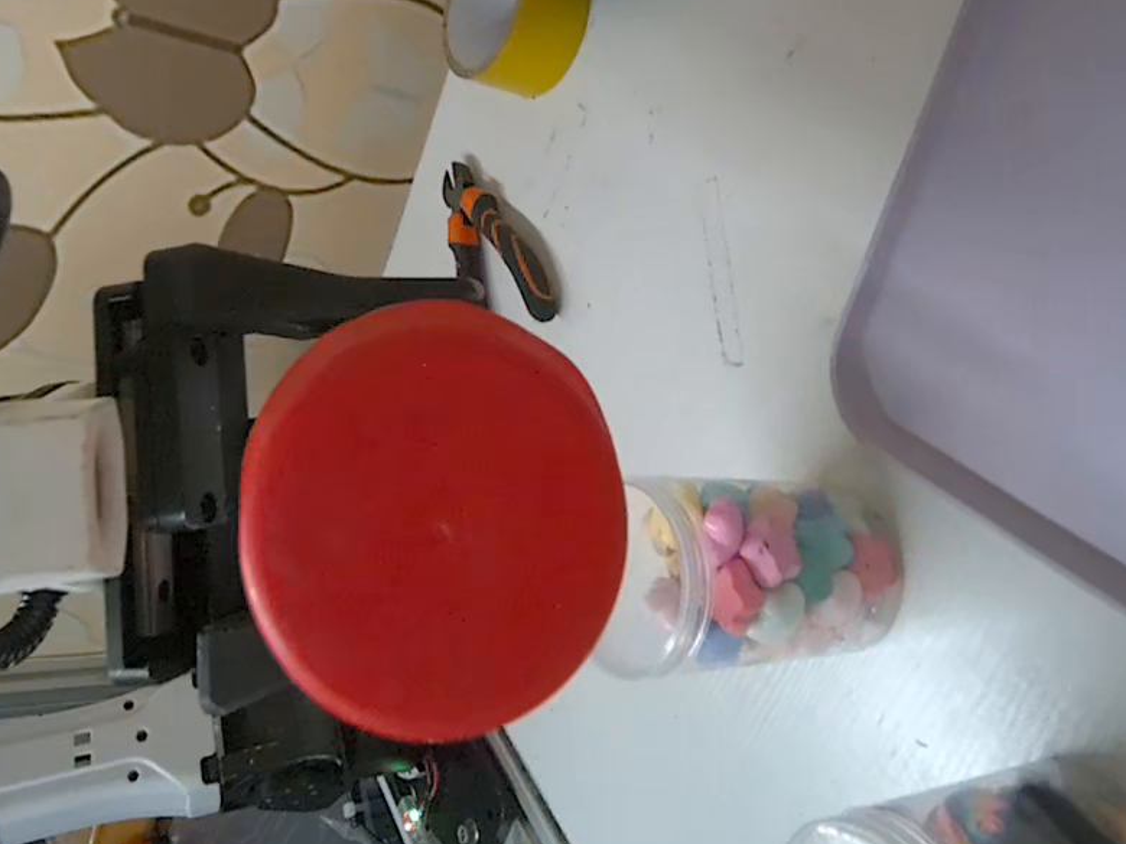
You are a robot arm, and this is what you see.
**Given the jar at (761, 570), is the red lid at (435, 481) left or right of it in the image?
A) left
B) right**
A

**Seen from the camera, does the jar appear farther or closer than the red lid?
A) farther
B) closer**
A

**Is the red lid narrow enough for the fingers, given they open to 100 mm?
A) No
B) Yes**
B

